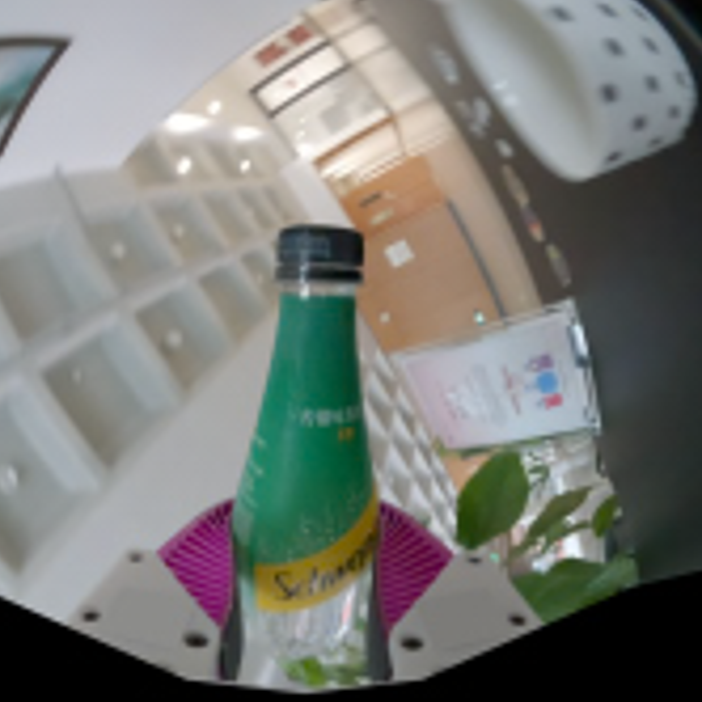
what is distance between the spot at (x=581, y=306) and the spot at (x=433, y=471)
(in m) Number only.
Answer: 8.47
How far from the camera would you say the spot at (x=433, y=471) is in m? Number only.
Answer: 8.23
Give an estimate of the distance between the spot at (x=344, y=162) and the spot at (x=27, y=302). (in m) Number only.
Answer: 6.95
The spot at (x=441, y=298) and the spot at (x=44, y=420): distance in m? Number only.
Answer: 7.33
In this picture, how far from the camera is the spot at (x=441, y=298) in m? Number only.
Answer: 7.73
Which object lies further away from the lens, the spot at (x=44, y=420) or the spot at (x=27, y=302)?
Answer: spot at (x=27, y=302)
Is the spot at (x=602, y=209) or is the spot at (x=581, y=306) the farther one from the camera?
Answer: spot at (x=581, y=306)
Estimate the distance between the camera and the spot at (x=344, y=162). (in m) Number only.
Answer: 7.38
